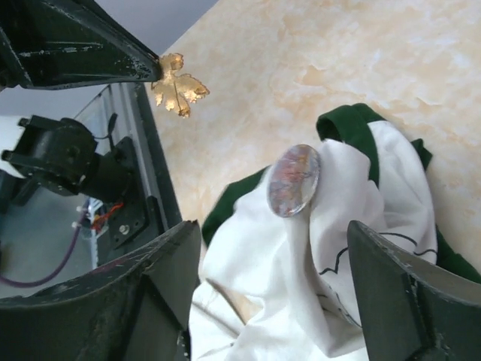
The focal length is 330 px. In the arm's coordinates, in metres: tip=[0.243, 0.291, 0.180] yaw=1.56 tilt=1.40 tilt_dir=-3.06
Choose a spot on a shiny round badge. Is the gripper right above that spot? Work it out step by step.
Shiny round badge: pixel (297, 168)
Going straight down, the gripper lands at: (311, 253)
Gap right in the image ~ 0.002 m
Gap up in the image ~ 0.046 m
Image right, in the arm's axes = (cos(yaw), sin(yaw)) = (cos(1.56), sin(1.56)) = (0.011, 1.000)
Image up, in the arm's axes = (-sin(yaw), cos(yaw)) = (-1.000, 0.011)
Move = gap right * image right + gap up * image up = 0.002 * (0.011, 1.000) + 0.046 * (-1.000, 0.011) = (-0.046, 0.003) m
New position = tip + move = (0.243, 0.291) + (-0.046, 0.003) = (0.197, 0.294) m
Length of the move = sqrt((-0.046)**2 + 0.003**2) = 0.046 m
Lined up (within 0.02 m)? 0.046 >= 0.02, so no
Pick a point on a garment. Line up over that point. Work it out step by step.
Garment: pixel (310, 308)
Going straight down, the gripper lands at: (311, 253)
Gap right in the image ~ -0.016 m
Gap up in the image ~ -0.025 m
Image right, in the arm's axes = (cos(yaw), sin(yaw)) = (cos(1.56), sin(1.56)) = (0.011, 1.000)
Image up, in the arm's axes = (-sin(yaw), cos(yaw)) = (-1.000, 0.011)
Move = gap right * image right + gap up * image up = -0.016 * (0.011, 1.000) + (-0.025) * (-1.000, 0.011) = (0.025, -0.016) m
New position = tip + move = (0.243, 0.291) + (0.025, -0.016) = (0.268, 0.275) m
Length of the move = sqrt(0.025**2 + (-0.016)**2) = 0.030 m
Lined up before moving (within 0.02 m)? 0.030 >= 0.02, so no
